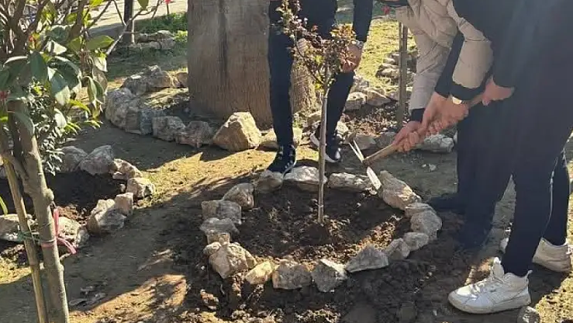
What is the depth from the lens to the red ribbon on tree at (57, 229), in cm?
245.7
